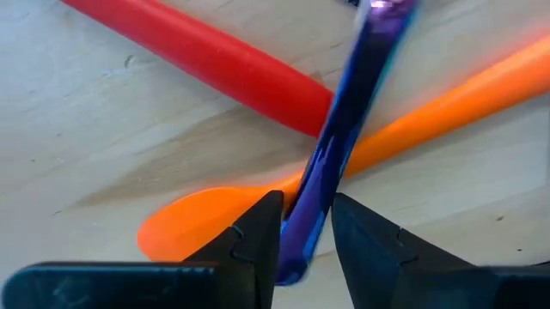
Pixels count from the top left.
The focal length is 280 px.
Operator: In the camera image, does the orange spatula at (186,224) fail to be on the gripper's left?
Robot: no
Operator: Gripper's trailing side when heading for the orange spatula at (186,224), camera view: left or right?
Robot: right
Operator: With image rows numbered from the top starting at zero, is the row number of the blue spoon at (376,48) smaller than that of the orange spatula at (186,224)?
Robot: yes
Operator: If the camera moved only as far as the blue spoon at (376,48) is away, would it still fall short of the orange spatula at (186,224)?
Robot: yes
Operator: Trimming one side off the image so that the blue spoon at (376,48) stays in, which side goes, the right or left?
Robot: left
